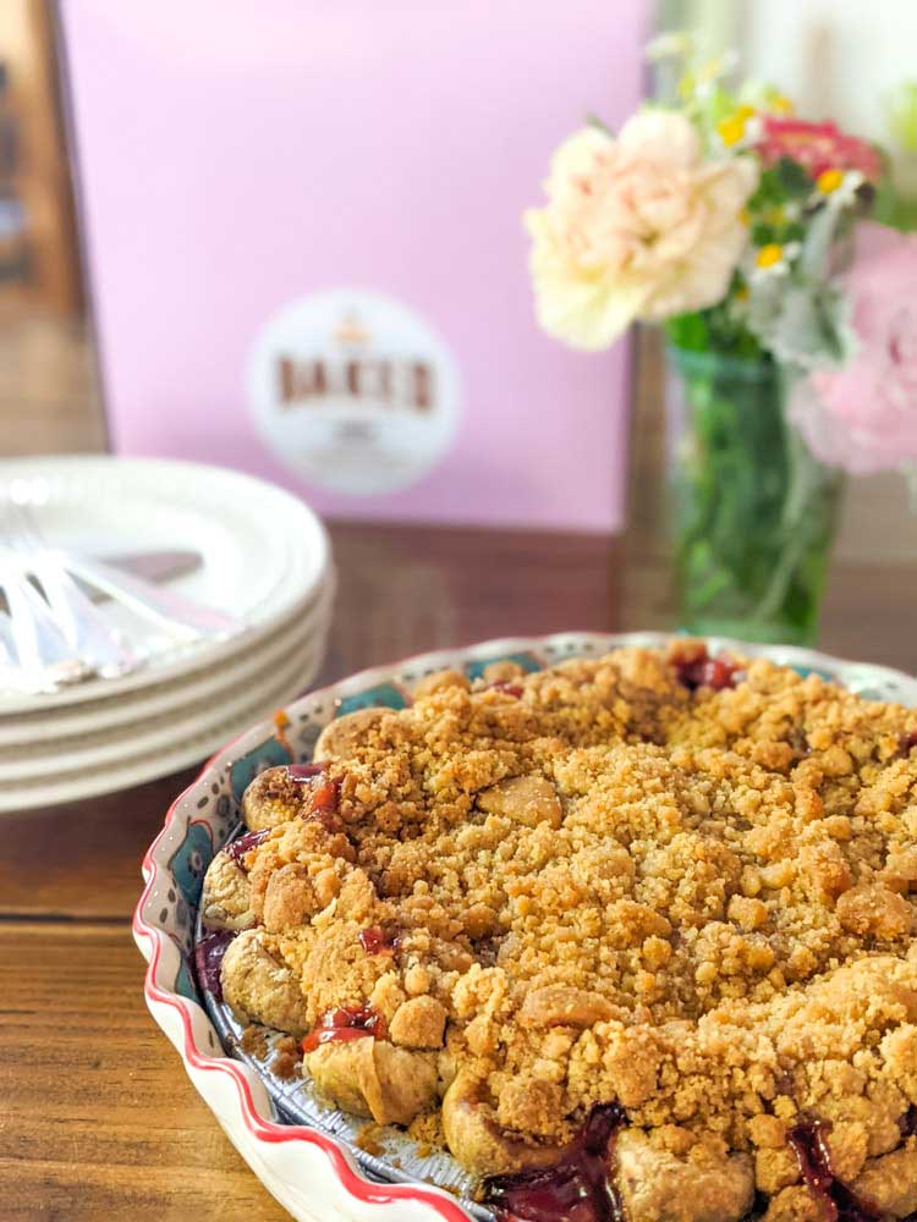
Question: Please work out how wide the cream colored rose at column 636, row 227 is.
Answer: 3.3 inches.

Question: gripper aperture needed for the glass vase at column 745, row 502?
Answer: 2.8 inches.

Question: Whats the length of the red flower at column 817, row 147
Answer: 1.9 inches.

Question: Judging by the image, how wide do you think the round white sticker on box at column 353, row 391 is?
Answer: 4.1 inches.

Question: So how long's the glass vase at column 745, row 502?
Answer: 4.8 inches.

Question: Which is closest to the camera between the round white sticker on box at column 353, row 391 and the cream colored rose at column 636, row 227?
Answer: The cream colored rose.

